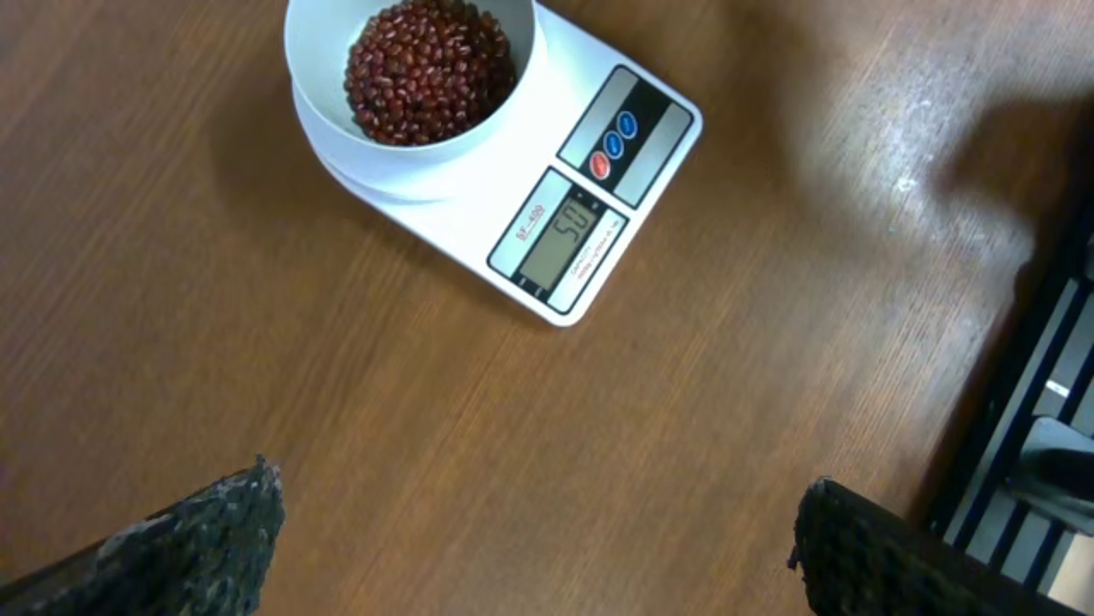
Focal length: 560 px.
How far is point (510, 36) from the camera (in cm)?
29.9
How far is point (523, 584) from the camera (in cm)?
31.2
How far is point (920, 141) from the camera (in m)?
0.336
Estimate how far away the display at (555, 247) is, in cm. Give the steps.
Real size ≈ 5.2 cm
Opposite edges: (533, 282), (583, 206)
Apparent size = sqrt((583 - 533)^2 + (282 - 206)^2) = 91 px
Distance from the camera = focal length * real size / apparent size = 560 * 5.2 / 91 = 32.0 cm
